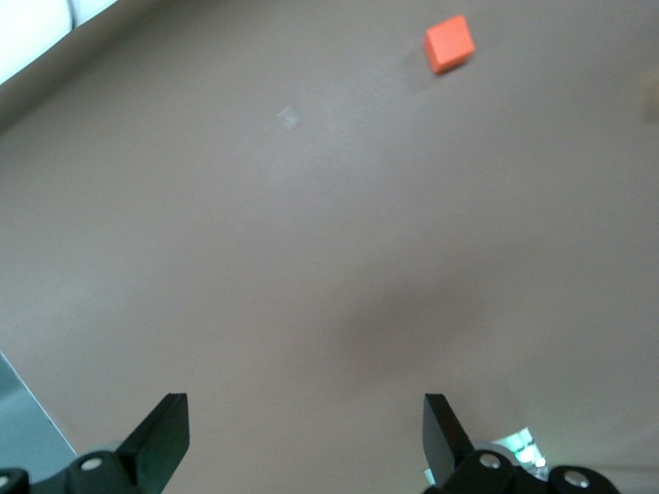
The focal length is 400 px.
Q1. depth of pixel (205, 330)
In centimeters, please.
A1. 69 cm

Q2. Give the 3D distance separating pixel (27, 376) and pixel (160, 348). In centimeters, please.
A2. 27 cm

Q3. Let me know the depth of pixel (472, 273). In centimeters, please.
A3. 63 cm

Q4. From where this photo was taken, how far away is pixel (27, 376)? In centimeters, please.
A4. 74 cm

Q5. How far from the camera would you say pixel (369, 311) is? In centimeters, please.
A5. 66 cm

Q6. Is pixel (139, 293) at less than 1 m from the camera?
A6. yes

